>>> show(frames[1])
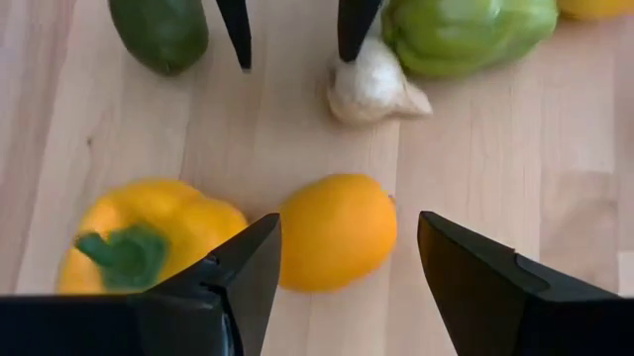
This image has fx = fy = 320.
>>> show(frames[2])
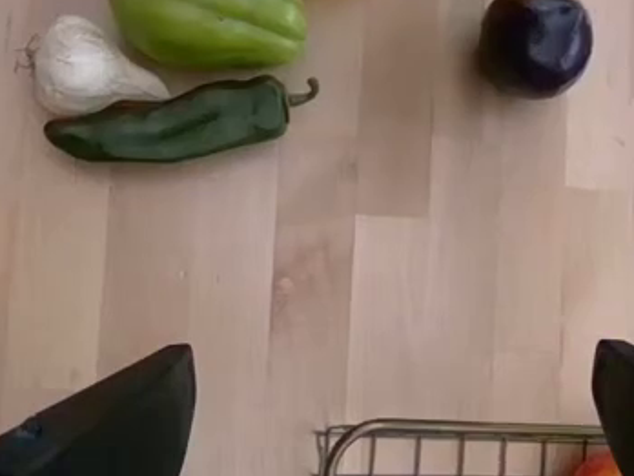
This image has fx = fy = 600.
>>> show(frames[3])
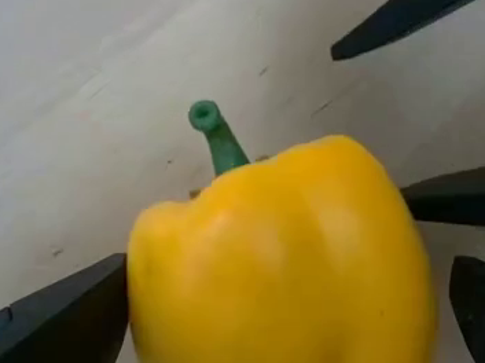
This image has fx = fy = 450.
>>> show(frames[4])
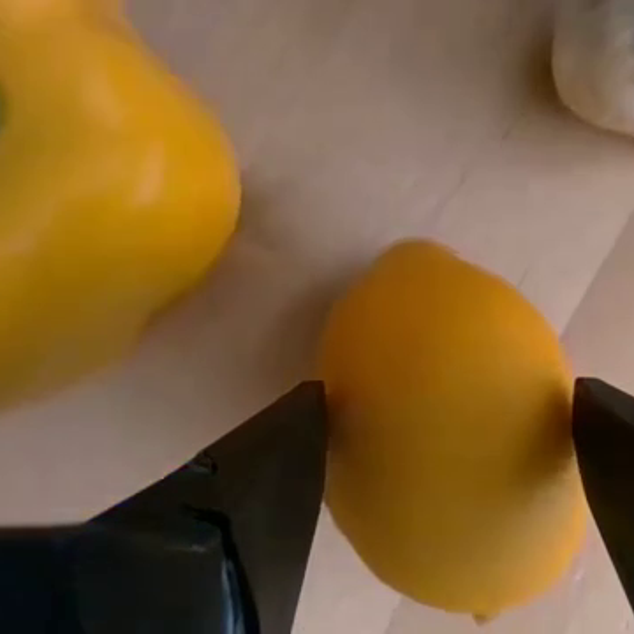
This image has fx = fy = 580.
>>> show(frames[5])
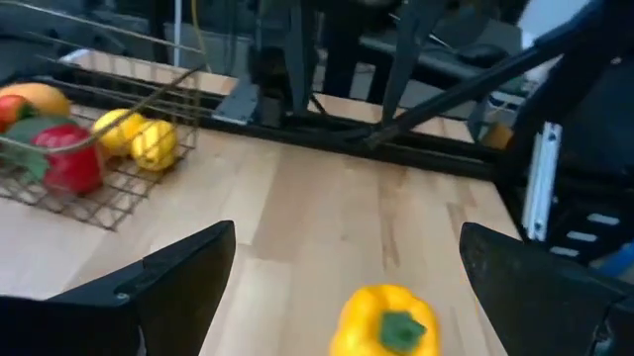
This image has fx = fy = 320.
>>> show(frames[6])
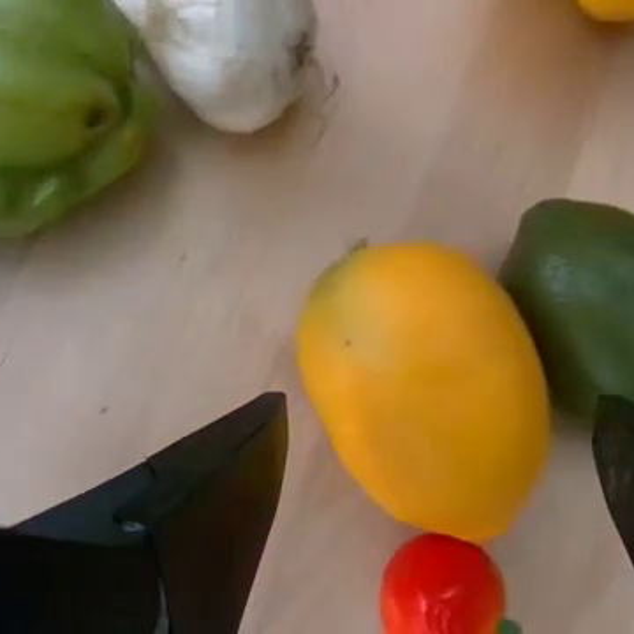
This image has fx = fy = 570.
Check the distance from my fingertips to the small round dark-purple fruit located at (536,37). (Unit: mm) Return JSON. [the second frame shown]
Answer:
{"result_mm": 300}
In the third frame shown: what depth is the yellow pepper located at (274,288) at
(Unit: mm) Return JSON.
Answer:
{"result_mm": 84}
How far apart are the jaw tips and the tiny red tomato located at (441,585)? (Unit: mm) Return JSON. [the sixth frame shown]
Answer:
{"result_mm": 55}
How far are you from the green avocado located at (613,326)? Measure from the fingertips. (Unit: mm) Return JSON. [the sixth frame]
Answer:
{"result_mm": 60}
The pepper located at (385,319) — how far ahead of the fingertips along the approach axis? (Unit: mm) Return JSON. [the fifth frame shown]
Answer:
{"result_mm": 76}
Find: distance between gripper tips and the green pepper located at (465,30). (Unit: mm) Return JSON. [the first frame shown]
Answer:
{"result_mm": 132}
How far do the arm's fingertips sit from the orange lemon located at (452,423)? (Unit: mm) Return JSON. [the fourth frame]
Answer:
{"result_mm": 10}
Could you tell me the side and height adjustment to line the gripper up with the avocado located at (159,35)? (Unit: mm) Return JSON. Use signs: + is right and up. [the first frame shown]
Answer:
{"right_mm": -100, "up_mm": 68}
